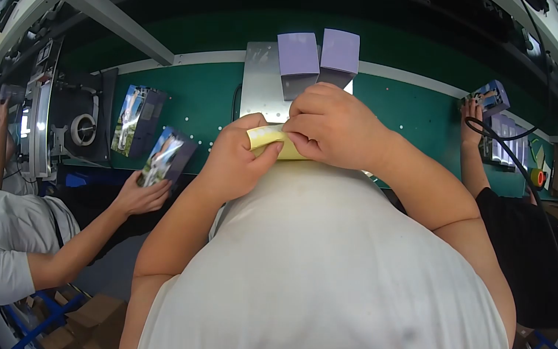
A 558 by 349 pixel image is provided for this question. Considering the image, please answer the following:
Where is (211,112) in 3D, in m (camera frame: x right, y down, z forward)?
(-0.195, -0.179, 0.620)

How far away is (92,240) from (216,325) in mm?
459

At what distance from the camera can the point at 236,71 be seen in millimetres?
622

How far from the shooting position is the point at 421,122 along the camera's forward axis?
58.7 centimetres

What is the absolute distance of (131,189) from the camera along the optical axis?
1.537 ft

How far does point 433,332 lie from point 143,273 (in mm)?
386

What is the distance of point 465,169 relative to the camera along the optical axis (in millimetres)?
463

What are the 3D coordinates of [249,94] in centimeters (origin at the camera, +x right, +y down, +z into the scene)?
(-7.4, -19.6, 52.8)

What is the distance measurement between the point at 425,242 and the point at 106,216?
61.9 cm

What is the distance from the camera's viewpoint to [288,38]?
1.068ft

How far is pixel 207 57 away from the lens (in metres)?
0.61

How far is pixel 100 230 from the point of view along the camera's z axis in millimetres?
401

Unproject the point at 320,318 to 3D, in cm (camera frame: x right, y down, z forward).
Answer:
(3.4, 11.8, 15.7)

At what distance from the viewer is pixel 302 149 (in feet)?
0.88

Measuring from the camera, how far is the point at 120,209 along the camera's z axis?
0.45m

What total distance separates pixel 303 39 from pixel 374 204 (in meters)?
0.28

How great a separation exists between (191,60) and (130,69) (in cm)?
24.0
